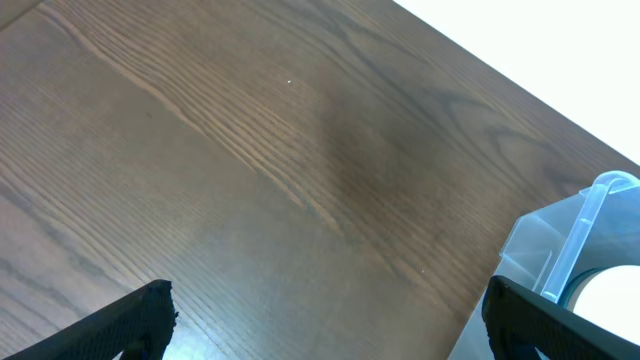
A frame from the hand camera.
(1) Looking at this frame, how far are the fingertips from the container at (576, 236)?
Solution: roughly 301 mm
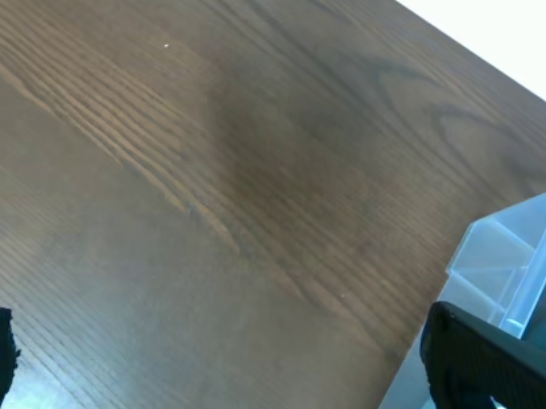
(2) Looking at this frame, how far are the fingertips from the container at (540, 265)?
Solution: roughly 293 mm
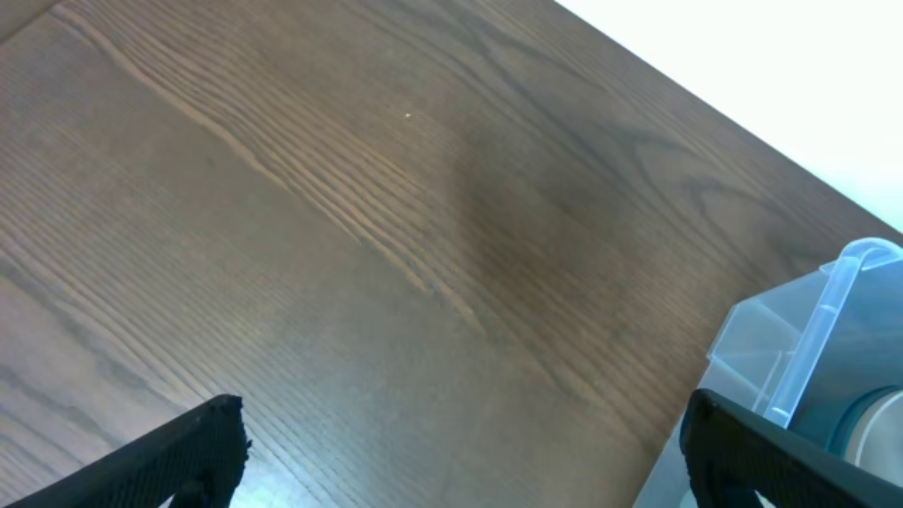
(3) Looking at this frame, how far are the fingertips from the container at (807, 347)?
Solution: roughly 301 mm
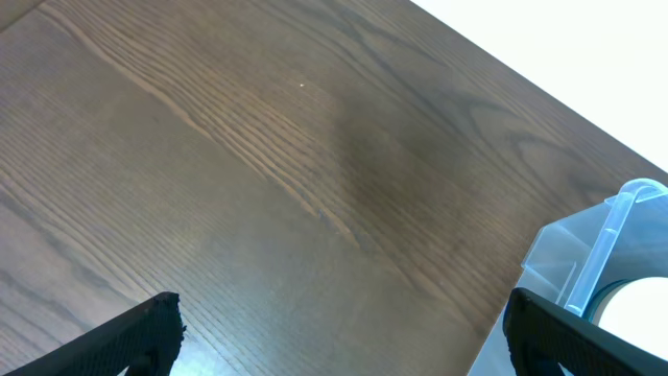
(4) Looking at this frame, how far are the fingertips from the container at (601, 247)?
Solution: roughly 300 mm
